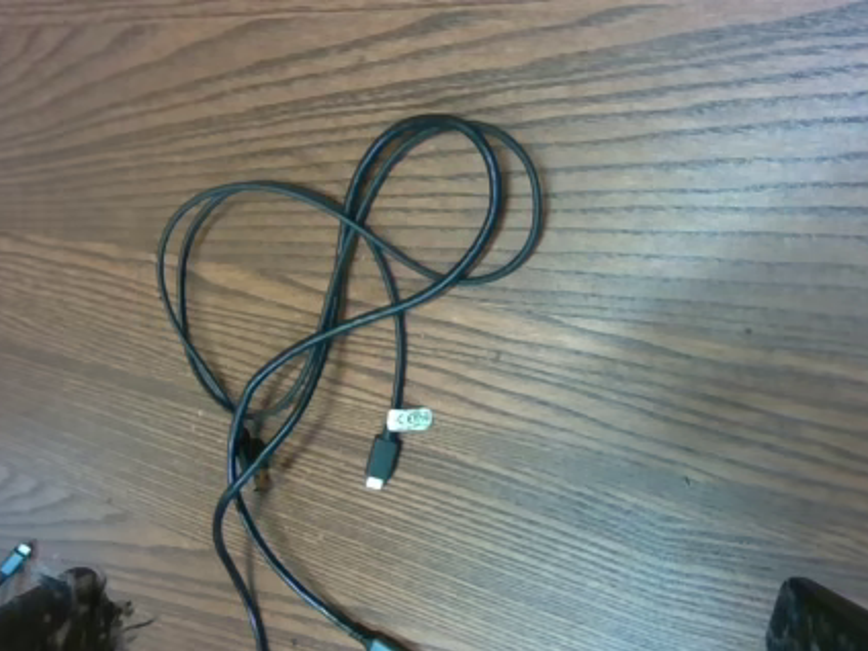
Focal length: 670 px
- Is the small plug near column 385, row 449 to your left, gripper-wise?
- Yes.
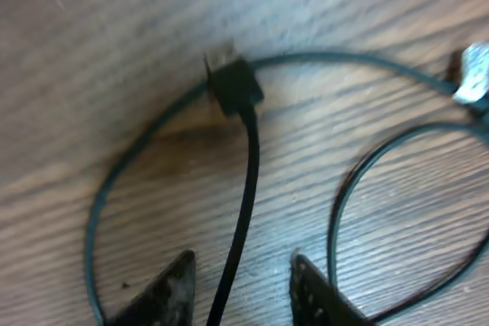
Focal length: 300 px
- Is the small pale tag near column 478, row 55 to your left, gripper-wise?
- No.
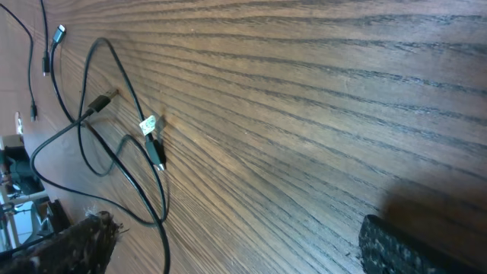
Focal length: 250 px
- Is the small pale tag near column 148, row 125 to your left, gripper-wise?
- Yes.
